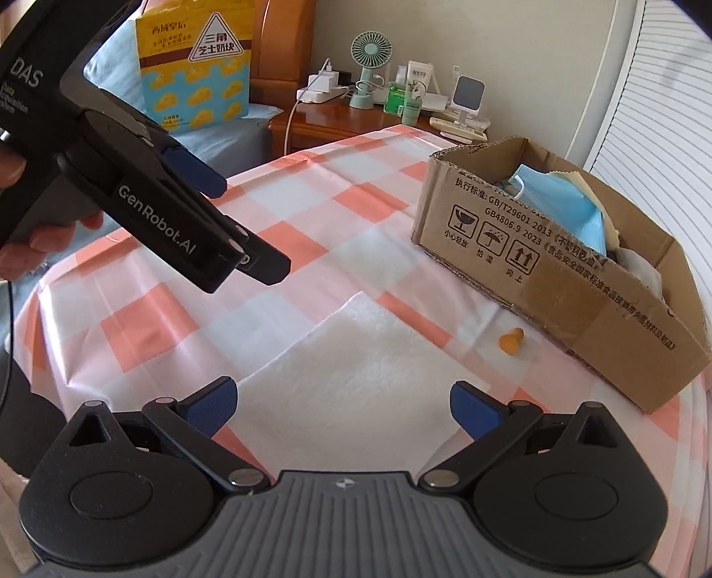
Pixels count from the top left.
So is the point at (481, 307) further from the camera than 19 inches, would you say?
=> no
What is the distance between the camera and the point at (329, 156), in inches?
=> 14.1 inches or so.
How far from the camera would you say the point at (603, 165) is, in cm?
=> 63.9 centimeters or so.
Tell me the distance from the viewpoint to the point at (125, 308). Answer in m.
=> 0.192 meters.
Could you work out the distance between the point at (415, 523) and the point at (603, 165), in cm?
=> Estimated: 101.2 centimeters.
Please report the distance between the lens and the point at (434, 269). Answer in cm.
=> That's 25.0 centimeters.
